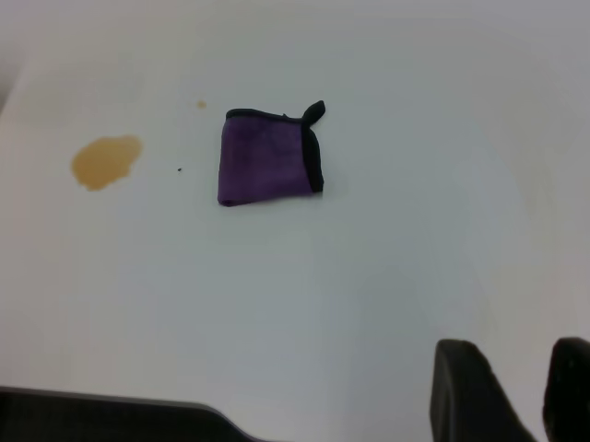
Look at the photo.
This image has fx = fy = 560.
The segment joining the rag at pixel (268, 162) and the stain at pixel (107, 159) has a length of 175 mm.
For the rag at pixel (268, 162) versus point (46, 386), the deeper object is the rag at pixel (268, 162).
Of point (111, 382) and the stain at pixel (107, 159), nearest the camera position is point (111, 382).
Point (170, 339) is at a depth of 496 mm.
Point (476, 130) appears at a camera distance of 607 mm.
Looking at point (262, 294) and point (132, 150), what sits nearer the lens is point (262, 294).
Relative to the camera, point (500, 39) sits at a depth of 681 mm.
